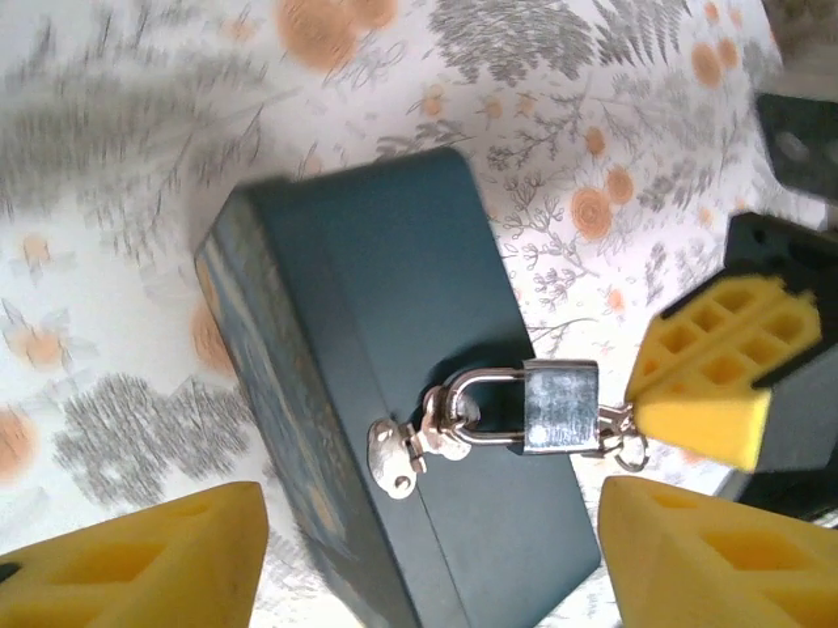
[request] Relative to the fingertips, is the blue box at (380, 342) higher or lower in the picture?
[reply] higher
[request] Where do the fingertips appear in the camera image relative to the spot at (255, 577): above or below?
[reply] above
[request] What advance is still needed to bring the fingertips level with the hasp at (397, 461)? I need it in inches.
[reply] 1.7
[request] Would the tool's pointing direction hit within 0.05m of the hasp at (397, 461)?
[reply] yes
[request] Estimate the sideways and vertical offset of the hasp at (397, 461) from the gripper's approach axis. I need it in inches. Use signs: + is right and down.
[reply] -0.4, 1.1
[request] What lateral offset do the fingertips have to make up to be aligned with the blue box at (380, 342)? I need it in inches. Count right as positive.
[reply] -0.6
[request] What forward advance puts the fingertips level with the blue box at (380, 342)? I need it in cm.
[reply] 5.9
